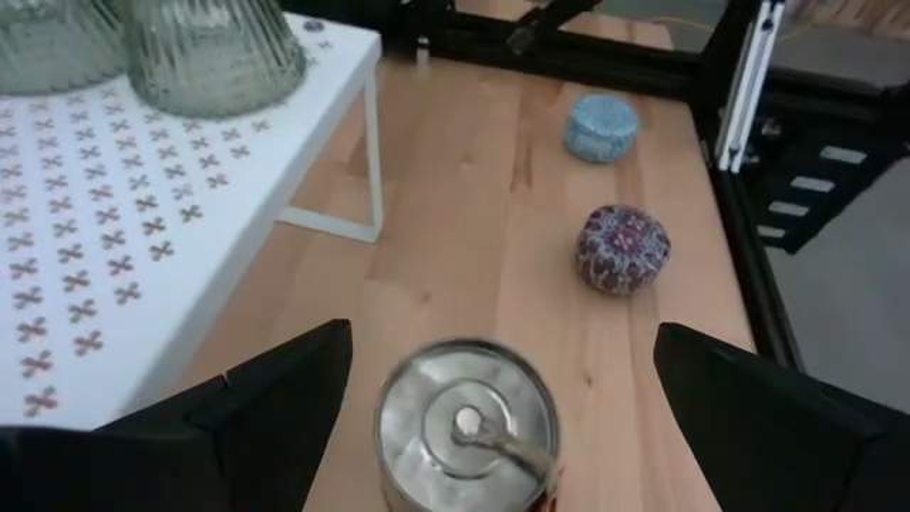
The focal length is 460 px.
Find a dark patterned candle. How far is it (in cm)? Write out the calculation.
Position in the image: (623, 241)
Opposite edges: (582, 229), (659, 272)
Span in the image = √((659 − 582)² + (272 − 229)²) = 88 px
Actual span ≈ 5.9 cm
Depth = focal length × actual span / span in the image = 460 × 5.9 / 88 = 30.8 cm
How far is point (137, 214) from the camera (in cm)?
14.8
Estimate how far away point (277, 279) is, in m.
0.32
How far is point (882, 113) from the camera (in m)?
0.51
